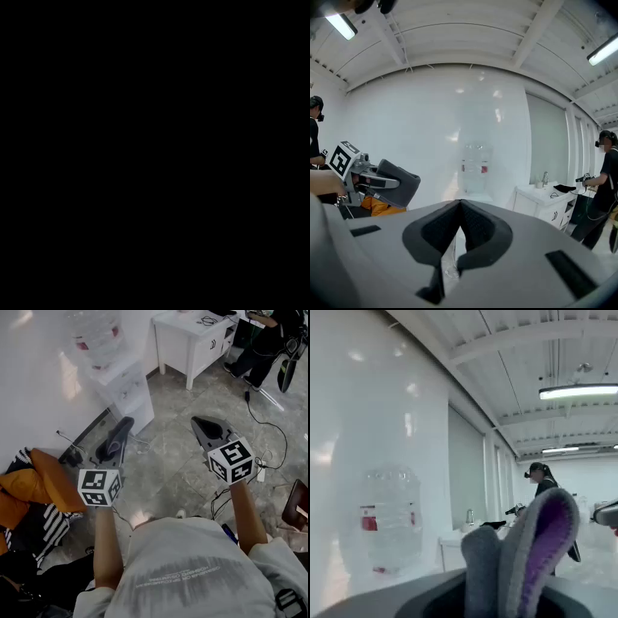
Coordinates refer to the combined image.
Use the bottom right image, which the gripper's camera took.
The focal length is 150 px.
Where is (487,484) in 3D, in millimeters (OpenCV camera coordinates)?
(459, 399, 2937)

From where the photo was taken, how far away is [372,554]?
1.668 feet

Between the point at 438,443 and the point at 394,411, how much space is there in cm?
55.3

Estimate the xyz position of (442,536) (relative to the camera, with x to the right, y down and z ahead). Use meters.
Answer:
(-0.222, 0.681, 1.321)

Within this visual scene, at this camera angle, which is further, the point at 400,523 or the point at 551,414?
the point at 551,414

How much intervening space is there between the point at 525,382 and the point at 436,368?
1.334m

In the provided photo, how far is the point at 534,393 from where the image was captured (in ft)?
7.784

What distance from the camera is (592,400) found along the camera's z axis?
2240 millimetres

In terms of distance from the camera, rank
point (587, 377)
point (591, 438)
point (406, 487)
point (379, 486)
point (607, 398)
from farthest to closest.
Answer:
point (591, 438), point (607, 398), point (587, 377), point (406, 487), point (379, 486)

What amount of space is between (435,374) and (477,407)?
1108 mm

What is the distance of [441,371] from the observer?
5.923 ft

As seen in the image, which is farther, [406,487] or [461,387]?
[461,387]

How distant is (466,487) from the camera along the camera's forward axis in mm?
2263

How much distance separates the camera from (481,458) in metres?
2.968

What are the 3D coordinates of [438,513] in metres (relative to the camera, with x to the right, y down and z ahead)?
(-0.249, 0.464, 1.369)

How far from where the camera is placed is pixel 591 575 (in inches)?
42.52

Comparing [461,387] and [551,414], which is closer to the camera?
[461,387]

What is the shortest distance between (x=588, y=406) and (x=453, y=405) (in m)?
2.673

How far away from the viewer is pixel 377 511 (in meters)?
0.540

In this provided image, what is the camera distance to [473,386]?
2.164 meters

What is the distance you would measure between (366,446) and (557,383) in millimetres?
2621

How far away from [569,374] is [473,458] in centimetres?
206.8

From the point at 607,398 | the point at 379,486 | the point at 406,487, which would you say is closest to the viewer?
the point at 379,486
